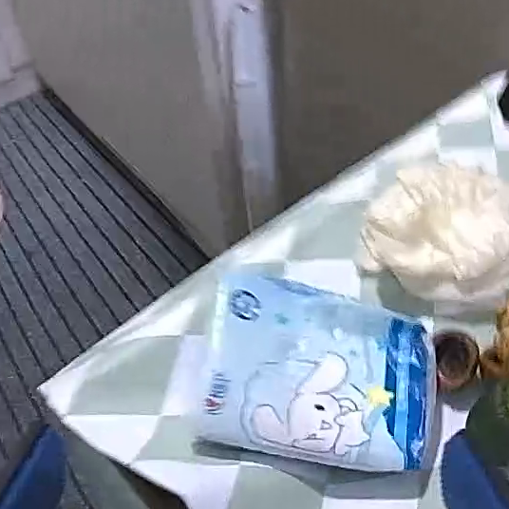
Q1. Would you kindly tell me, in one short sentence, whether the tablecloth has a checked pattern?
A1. Yes, the tablecloth has a checked pattern.

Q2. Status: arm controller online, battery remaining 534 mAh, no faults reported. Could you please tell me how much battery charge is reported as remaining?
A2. 534 mAh

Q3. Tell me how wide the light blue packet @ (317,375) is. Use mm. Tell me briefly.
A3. About 74 millimetres across.

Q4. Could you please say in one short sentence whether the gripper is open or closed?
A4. The gripper is open.

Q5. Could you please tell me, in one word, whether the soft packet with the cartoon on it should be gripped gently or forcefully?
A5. Gently

